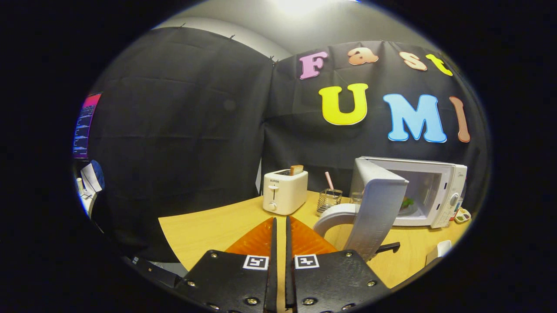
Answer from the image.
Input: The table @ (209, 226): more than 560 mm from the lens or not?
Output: no
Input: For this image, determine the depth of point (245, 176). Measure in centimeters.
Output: about 94.4 cm
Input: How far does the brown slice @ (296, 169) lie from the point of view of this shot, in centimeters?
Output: about 55.9 cm
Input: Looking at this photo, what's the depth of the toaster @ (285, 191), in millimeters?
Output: about 481 mm
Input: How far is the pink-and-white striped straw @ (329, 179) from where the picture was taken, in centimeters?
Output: about 55.9 cm
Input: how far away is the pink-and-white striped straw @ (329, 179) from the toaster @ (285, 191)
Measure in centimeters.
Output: about 20.1 cm
